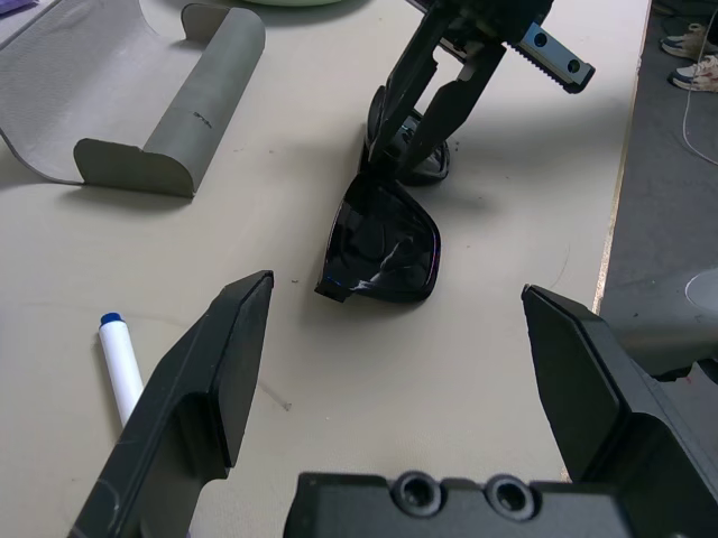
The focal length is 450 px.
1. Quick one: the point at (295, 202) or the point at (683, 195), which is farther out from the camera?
the point at (683, 195)
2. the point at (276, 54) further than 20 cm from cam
yes
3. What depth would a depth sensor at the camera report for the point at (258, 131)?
27 cm
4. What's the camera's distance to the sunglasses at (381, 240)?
20 cm
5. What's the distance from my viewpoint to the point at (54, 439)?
16 cm
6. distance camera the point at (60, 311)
18 cm
